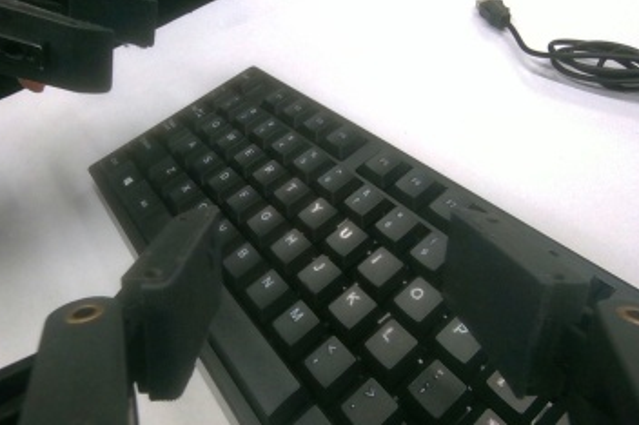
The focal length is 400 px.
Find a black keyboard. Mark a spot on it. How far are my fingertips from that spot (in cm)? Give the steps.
Where the fingertips would meet: pixel (328, 230), depth: about 11.2 cm
Black keyboard: pixel (342, 347), depth: about 13.5 cm
Forward = object depth - fingertip depth = 13.5 - 11.2 = 2.3 cm
Right of the fingertips: about 0.7 cm
Down from the fingertips: about 4.1 cm
Straight-line distance = sqrt(forward^2 + right^2 + down^2) = sqrt(2.3^2 + 0.7^2 + 4.1^2) = 4.8 cm
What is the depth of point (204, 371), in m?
0.159
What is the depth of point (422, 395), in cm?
12.0
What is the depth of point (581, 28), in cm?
26.4
